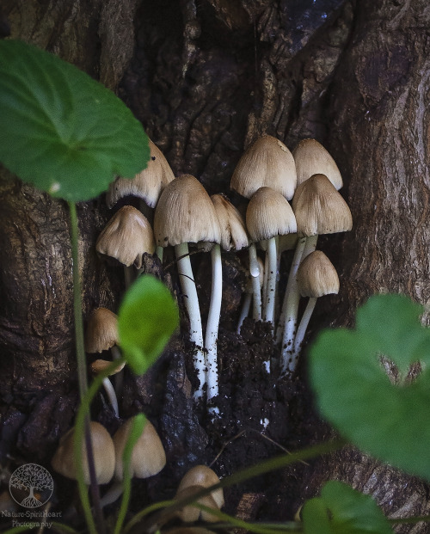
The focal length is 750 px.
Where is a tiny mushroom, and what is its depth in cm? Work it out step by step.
Pixel: (178, 231)
Edges: (181, 176), (200, 396)
Size in the image = √((200 - 181)² + (396 - 176)²) = 221 px
Physical size ≈ 8.6 cm
Depth = focal length · physical size / size in the image = 750 · 8.6 / 221 = 29.2 cm
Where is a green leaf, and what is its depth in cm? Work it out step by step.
Pixel: (146, 322)
Edges: (138, 374), (153, 276)
Size in the image = √((153 - 138)² + (374 - 276)²) = 99 px
Physical size ≈ 2.6 cm
Depth = focal length · physical size / size in the image = 750 · 2.6 / 99 = 19.7 cm
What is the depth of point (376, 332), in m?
0.206
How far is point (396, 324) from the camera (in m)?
0.209
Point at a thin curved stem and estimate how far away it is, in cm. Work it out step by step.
Pixel: (213, 324)
Edges: (210, 412), (217, 243)
Size in the image = √((217 - 210)² + (412 - 243)²) = 169 px
Physical size ≈ 7.1 cm
Depth = focal length · physical size / size in the image = 750 · 7.1 / 169 = 31.5 cm
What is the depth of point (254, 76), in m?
0.330
